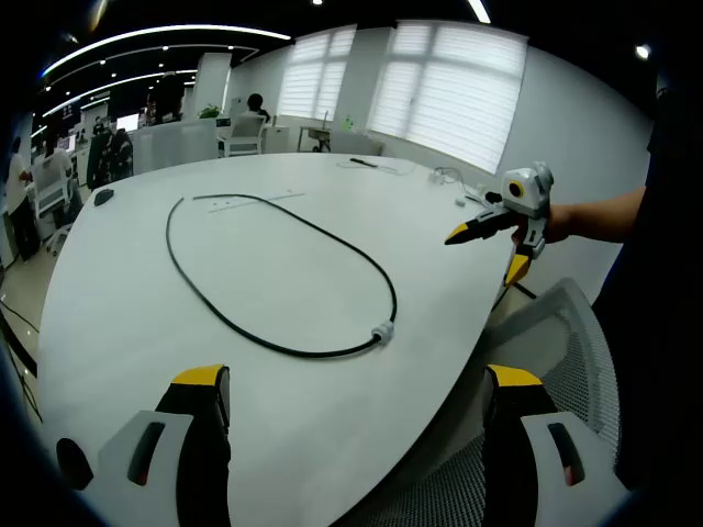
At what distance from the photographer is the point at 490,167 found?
6.497 feet

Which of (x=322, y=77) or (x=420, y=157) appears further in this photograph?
(x=322, y=77)

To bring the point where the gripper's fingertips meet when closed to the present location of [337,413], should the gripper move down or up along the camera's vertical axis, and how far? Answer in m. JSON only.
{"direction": "down", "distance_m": 0.088}

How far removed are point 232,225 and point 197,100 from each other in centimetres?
641.8

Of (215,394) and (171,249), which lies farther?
(171,249)

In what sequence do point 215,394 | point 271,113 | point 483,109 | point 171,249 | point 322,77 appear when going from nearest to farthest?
1. point 215,394
2. point 171,249
3. point 483,109
4. point 322,77
5. point 271,113

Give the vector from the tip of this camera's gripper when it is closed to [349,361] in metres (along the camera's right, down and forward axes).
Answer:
(-0.010, 0.052, 0.138)

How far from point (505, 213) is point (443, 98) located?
2.620 meters

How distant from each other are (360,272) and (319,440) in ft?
0.914

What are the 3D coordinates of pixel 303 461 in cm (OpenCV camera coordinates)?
(-4.6, 17.4, 14.8)

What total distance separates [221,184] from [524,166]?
2.482 meters

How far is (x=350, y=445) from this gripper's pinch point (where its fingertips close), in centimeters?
12.4

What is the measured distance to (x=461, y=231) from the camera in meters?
0.309

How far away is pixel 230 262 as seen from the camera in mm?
342

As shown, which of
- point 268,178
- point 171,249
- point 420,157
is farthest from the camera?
point 420,157

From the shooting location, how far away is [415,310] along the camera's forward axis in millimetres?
351

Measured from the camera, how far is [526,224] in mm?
279

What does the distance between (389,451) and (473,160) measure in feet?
8.624

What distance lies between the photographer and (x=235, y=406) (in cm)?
17.4

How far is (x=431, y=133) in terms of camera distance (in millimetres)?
2277

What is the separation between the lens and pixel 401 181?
1.122m

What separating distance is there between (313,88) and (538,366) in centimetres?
443.4

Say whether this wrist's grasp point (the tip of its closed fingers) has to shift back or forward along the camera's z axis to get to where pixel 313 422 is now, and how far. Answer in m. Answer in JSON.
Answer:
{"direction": "forward", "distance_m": 0.069}

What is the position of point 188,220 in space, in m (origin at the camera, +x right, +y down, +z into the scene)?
(-0.373, -0.104, 0.414)

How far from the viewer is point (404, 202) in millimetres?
811

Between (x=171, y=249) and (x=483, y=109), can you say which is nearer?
(x=171, y=249)

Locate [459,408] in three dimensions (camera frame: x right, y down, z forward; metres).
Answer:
(0.135, 0.184, 0.237)
